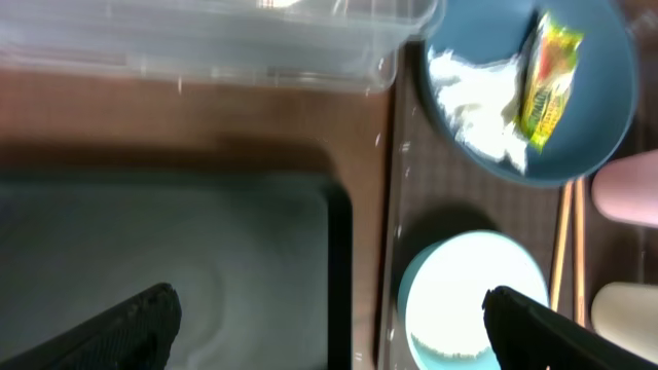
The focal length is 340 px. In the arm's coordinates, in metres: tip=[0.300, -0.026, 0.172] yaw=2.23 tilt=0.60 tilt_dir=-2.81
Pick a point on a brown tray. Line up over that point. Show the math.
Brown tray: pixel (450, 199)
Where the gripper would land: (282, 250)
Error right in the image ~ 0.150 m
Error up in the image ~ 0.045 m
Image right, in the arm's axes = (cos(yaw), sin(yaw)) = (cos(2.23), sin(2.23)) = (-0.612, 0.790)
Image up, in the arm's axes = (-sin(yaw), cos(yaw)) = (-0.790, -0.612)
Move = error right * image right + error up * image up = 0.150 * (-0.612, 0.790) + 0.045 * (-0.790, -0.612) = (-0.127, 0.091) m
Goal = tip + move = (0.300, -0.026) + (-0.127, 0.091) = (0.173, 0.065) m
Length of the move = sqrt((-0.127)**2 + 0.091**2) = 0.156 m
Lined up before the move (within 0.02 m)? 0.156 >= 0.02, so no
